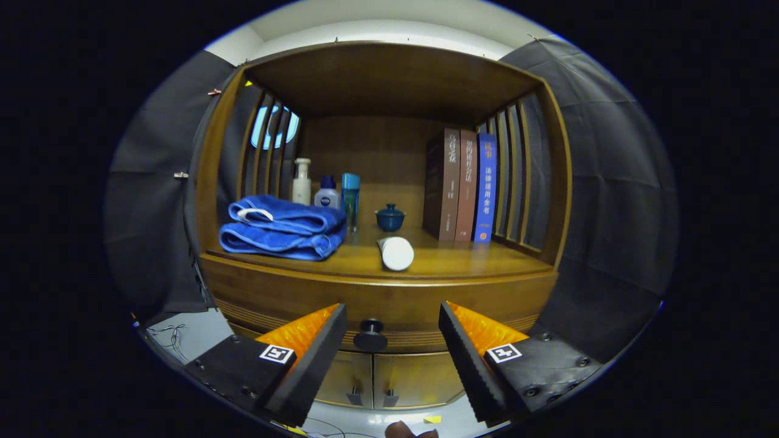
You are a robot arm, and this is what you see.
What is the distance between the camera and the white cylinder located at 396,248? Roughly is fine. It's about 221 mm away.
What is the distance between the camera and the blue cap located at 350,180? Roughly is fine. It's about 390 mm away.
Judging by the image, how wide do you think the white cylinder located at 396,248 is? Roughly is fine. That'd be about 36 mm.
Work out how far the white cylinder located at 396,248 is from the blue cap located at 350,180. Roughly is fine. The distance is about 235 mm.
